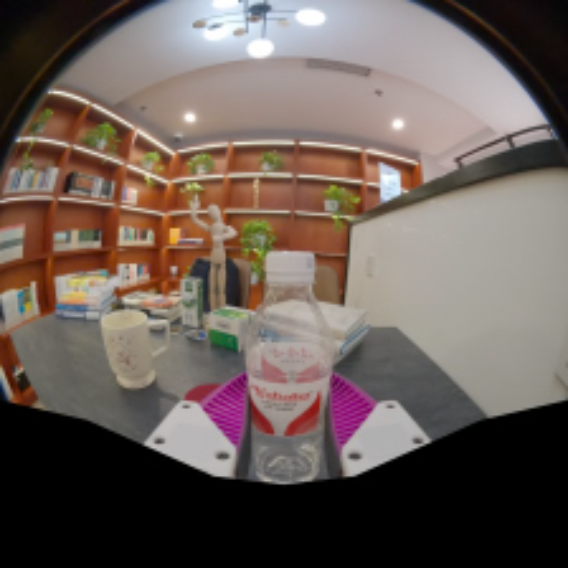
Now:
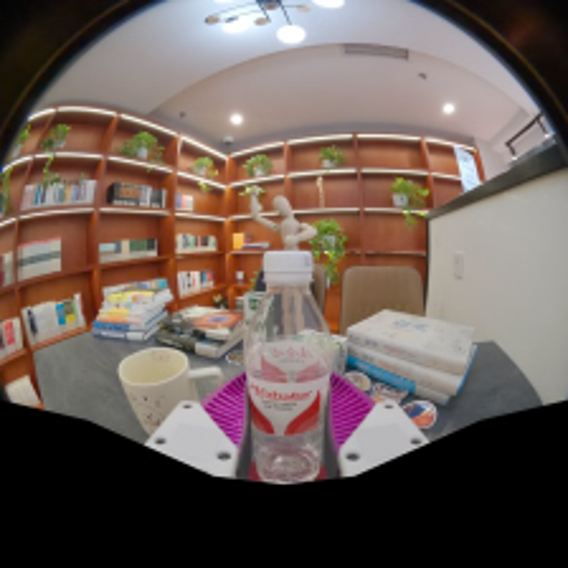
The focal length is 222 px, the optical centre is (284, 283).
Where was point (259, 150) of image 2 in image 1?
[204, 149]
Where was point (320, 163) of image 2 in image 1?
[260, 166]
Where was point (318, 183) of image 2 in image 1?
[254, 185]
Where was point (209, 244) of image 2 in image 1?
[147, 238]
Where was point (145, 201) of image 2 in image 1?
[96, 192]
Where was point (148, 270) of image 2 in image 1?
[92, 260]
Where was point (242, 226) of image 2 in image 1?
[179, 222]
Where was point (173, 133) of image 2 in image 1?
[131, 125]
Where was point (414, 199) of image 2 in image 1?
[345, 205]
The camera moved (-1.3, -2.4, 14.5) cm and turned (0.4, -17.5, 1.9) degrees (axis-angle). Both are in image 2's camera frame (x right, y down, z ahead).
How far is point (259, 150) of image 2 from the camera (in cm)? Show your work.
In image 1: (204, 149)
Lens distortion: too large to triangulate
Depth ≈ 233.7 cm
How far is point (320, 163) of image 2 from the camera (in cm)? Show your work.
In image 1: (260, 166)
Lens distortion: too large to triangulate
Depth ≈ 217.5 cm
